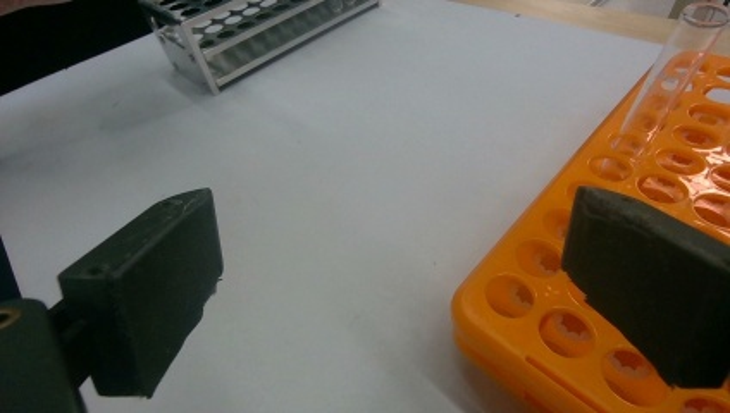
### Which of the rack @ column 532, row 302 and point column 469, row 174 is the camera farther from?
Point column 469, row 174.

### Looking at this photo, what's the depth of point column 439, row 110? No need to be exact.
Approximately 12 inches.

### please estimate depth for point column 515, row 258
No need to be exact.
Approximately 6 inches.

### Say how far the rack @ column 532, row 302 is from point column 400, row 215. No need to be exact.
Approximately 4 inches.

### Tell me how far into the scene point column 310, row 197 sits, measured from the camera. No need to be exact.
Approximately 10 inches.

### From the viewpoint of this shot, is point column 267, row 314 under 10 inches away?
Yes.

### whats closer to the camera point column 400, row 215 or point column 114, row 376
Point column 114, row 376.

